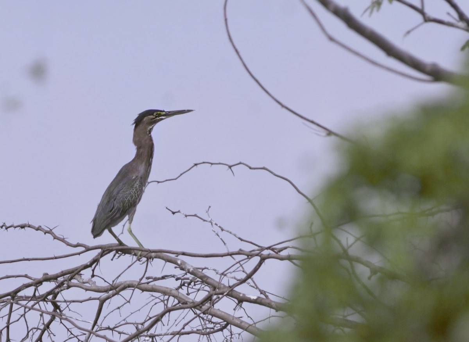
camera-nearest of the green heron and point column 337, row 285:
point column 337, row 285
sensor-to-point column 430, row 114 distance (cm):
83.8
point column 390, row 190 observed depth (cm):
83.3
estimated depth of point column 378, row 289 (cm):
82.8
point-to-point distance the green heron at column 130, row 178–point column 390, row 190 (cm):
108.6
